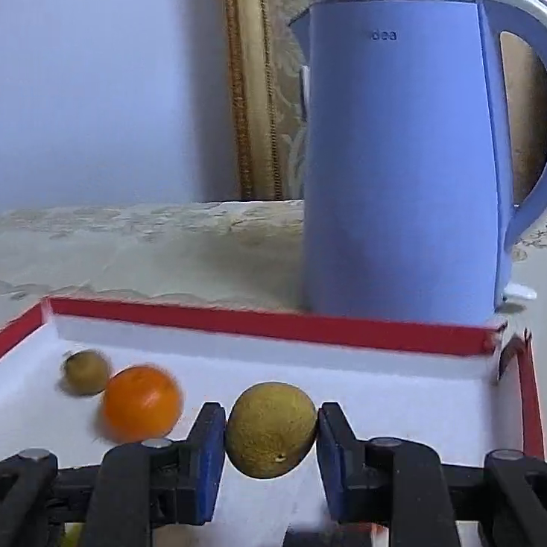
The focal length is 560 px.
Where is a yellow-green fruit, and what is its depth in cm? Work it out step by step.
Location: (273, 440)
Edges: (265, 479), (276, 382)
Apparent size = sqrt((276 - 265)^2 + (479 - 382)^2) = 98 px
Real size ≈ 2.4 cm
Distance from the camera = focal length * real size / apparent size = 560 * 2.4 / 98 = 13.7 cm
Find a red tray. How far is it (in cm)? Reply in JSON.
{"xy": [276, 326], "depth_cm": 33.7}
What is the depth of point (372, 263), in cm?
35.9
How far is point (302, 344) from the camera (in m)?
0.334
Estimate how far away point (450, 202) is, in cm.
33.7
